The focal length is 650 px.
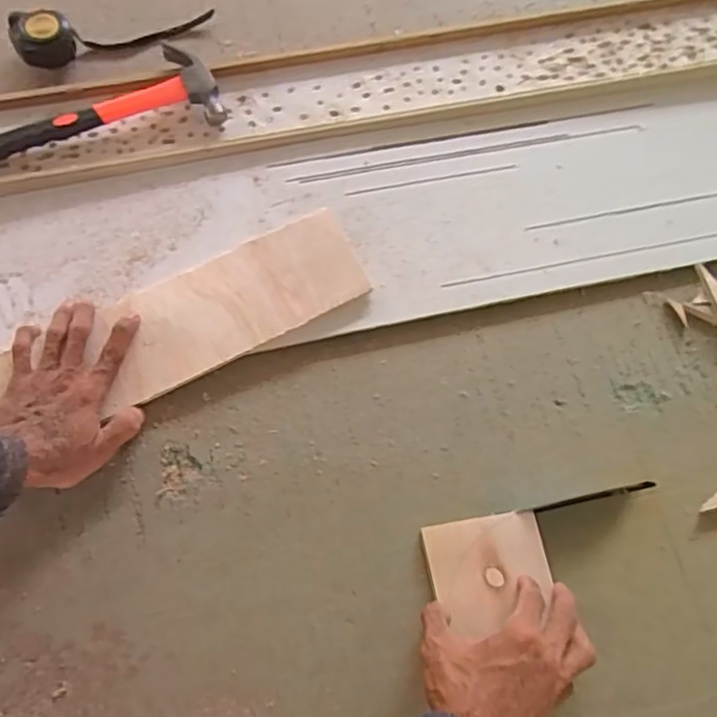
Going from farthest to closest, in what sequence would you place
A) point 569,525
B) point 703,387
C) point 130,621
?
point 703,387, point 569,525, point 130,621

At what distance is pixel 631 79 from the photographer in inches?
29.12

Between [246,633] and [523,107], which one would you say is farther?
[523,107]

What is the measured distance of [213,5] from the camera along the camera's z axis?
764 mm

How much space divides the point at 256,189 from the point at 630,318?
0.392 meters

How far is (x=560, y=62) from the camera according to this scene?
74.5cm

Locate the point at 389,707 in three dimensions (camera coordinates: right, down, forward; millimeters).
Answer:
(24, 278, 498)

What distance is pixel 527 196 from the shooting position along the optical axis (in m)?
0.685

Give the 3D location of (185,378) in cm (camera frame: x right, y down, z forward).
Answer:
(-15.9, 1.9, 58.6)

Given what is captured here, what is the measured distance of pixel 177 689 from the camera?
49.8 cm

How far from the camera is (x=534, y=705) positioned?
44.0cm

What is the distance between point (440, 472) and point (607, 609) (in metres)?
0.178

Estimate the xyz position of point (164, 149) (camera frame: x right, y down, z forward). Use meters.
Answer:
(-0.202, -0.215, 0.678)

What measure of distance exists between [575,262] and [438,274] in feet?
0.459

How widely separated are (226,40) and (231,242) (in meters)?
0.273

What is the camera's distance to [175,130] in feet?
2.272

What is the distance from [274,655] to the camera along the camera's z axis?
20.27 inches

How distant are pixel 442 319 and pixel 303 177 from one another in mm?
204

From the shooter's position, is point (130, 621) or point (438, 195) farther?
point (438, 195)

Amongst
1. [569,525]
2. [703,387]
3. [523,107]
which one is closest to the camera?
[569,525]

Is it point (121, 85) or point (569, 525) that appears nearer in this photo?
point (569, 525)

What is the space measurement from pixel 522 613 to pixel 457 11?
26.86 inches

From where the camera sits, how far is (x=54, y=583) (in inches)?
20.49
